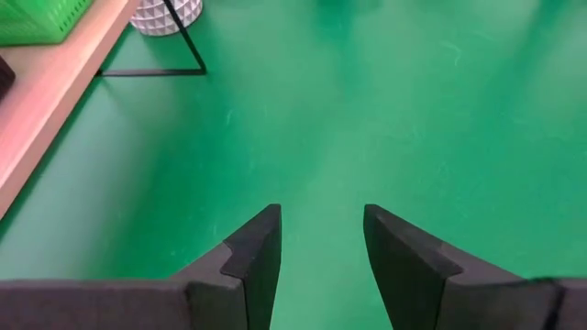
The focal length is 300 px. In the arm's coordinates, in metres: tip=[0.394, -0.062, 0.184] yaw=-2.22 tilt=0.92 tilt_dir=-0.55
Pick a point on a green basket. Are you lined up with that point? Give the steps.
Green basket: at (38, 21)
Going straight down, the gripper lands at: (334, 298)
Offset right in the image ≈ -0.236 m
Offset up in the image ≈ 0.196 m
Image right, in the arm's axes = (cos(yaw), sin(yaw)) = (cos(-2.22), sin(-2.22)) = (-0.605, -0.797)
Image up, in the arm's axes = (-sin(yaw), cos(yaw)) = (0.797, -0.605)
Move = offset right × image right + offset up × image up = -0.236 × (-0.605, -0.797) + 0.196 × (0.797, -0.605) = (0.299, 0.070) m
New position = tip + move = (0.394, -0.062) + (0.299, 0.070) = (0.693, 0.008) m
Distance to move = √(0.299² + 0.070²) = 0.307 m
Lined up (within 0.02 m)? 0.307 ≥ 0.02, so no
